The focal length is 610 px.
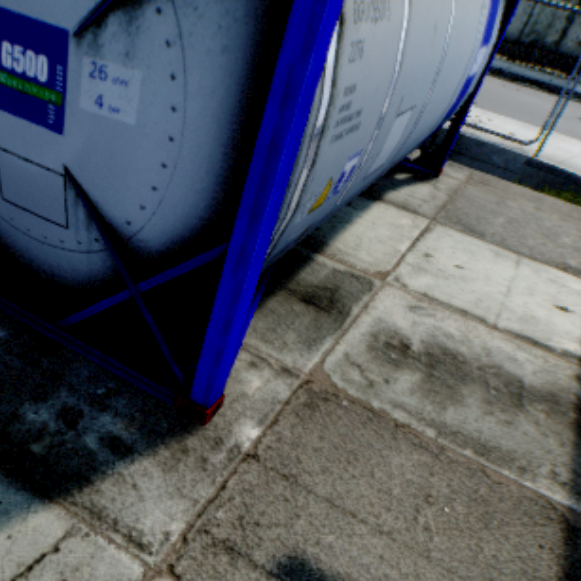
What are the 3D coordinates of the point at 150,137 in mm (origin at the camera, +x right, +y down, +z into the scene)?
(-716, -751, 3063)

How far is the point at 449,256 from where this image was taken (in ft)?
22.7

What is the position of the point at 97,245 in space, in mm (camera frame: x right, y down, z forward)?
(-1145, -261, 3479)

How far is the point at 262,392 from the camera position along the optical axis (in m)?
3.98

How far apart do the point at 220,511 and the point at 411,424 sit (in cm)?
164

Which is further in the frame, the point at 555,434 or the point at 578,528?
the point at 555,434

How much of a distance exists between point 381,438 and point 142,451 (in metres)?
1.57

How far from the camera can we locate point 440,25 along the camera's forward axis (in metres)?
5.15

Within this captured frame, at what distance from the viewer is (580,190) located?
11577mm

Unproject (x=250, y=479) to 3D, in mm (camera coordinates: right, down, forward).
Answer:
(-228, 1062, 3286)

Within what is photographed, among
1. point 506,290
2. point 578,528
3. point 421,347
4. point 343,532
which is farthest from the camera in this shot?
point 506,290

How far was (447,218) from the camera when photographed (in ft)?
26.1

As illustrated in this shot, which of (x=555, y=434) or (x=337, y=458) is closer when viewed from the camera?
(x=337, y=458)

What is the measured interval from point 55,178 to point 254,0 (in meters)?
1.39

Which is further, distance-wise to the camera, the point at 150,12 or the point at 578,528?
the point at 578,528

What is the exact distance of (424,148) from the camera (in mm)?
9310

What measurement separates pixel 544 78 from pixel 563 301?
17.3 metres

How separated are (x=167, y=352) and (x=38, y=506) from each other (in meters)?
1.15

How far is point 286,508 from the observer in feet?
10.5

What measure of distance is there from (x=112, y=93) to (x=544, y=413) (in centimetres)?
374

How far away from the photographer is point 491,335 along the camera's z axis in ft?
18.4

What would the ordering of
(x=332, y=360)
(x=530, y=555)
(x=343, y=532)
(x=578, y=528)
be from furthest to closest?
(x=332, y=360) > (x=578, y=528) > (x=530, y=555) > (x=343, y=532)

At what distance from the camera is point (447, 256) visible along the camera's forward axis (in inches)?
272
